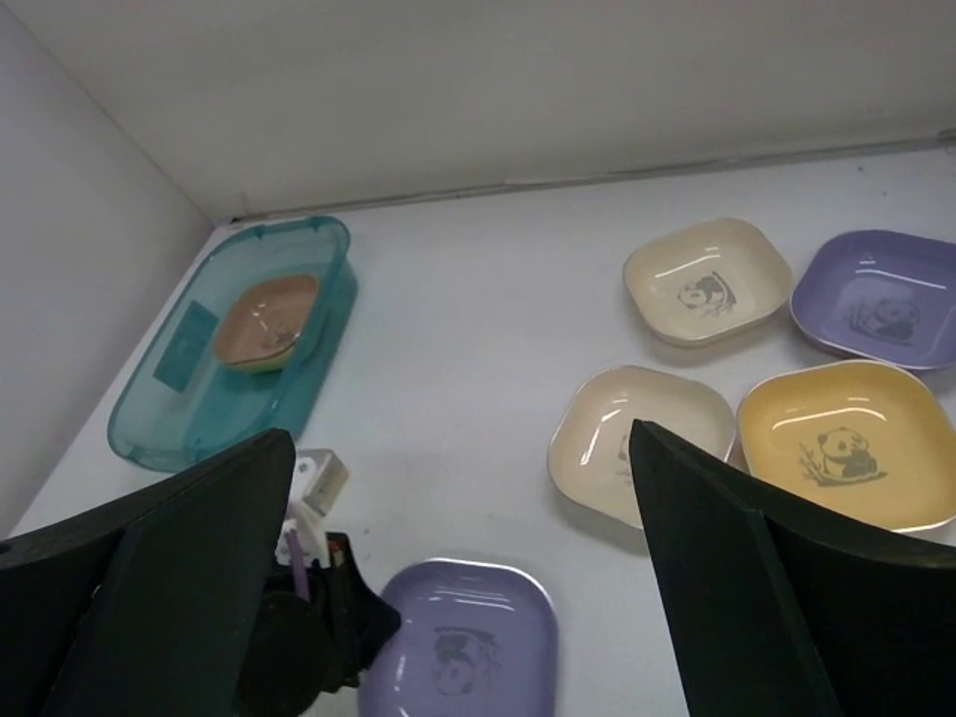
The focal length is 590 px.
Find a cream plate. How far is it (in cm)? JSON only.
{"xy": [708, 280], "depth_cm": 61.2}
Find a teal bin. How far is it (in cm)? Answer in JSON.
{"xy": [187, 407], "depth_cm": 77.0}
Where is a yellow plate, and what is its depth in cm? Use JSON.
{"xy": [852, 436], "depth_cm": 47.4}
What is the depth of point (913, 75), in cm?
59.8
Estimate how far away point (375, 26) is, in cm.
69.4
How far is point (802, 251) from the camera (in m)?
0.60
